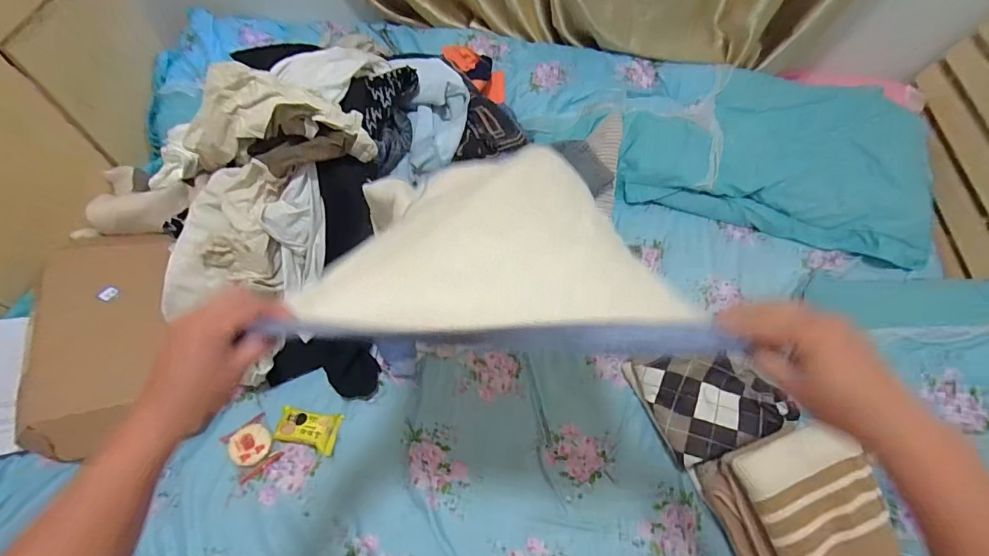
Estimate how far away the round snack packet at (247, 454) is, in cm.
82.5
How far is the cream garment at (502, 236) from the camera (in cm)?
49.1
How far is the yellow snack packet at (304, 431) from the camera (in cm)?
82.5
